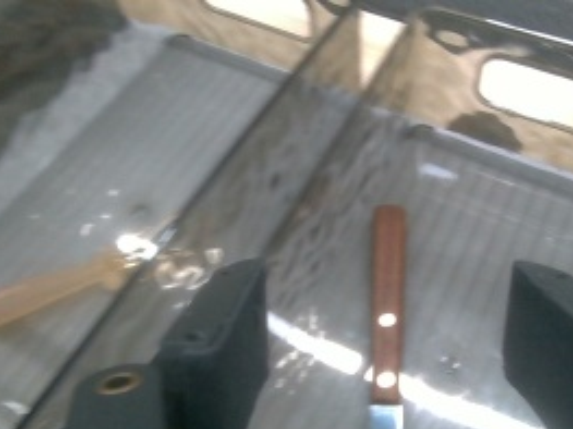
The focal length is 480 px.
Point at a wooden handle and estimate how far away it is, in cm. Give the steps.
Position in the image: (391, 229)
Edges: (386, 404), (390, 206)
Size in pixels = √((390 − 386)² + (404 − 206)²) = 198 px
True size ≈ 9.5 cm
Depth = focal length × true size ÷ size in pixels = 480 × 9.5 ÷ 198 = 23.0 cm
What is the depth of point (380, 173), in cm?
25.9
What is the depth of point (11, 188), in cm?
26.8
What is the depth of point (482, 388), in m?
0.213
